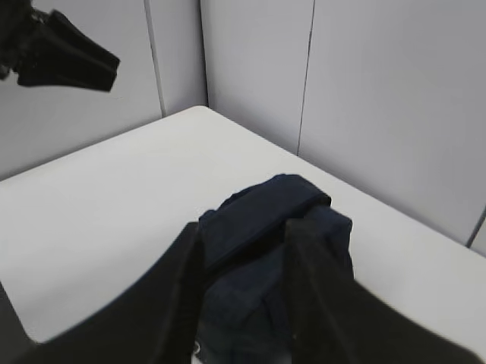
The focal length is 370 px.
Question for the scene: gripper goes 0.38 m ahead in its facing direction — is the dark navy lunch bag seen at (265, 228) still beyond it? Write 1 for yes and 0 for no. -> 0
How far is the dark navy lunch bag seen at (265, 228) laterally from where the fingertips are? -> Right by 0.03 m.
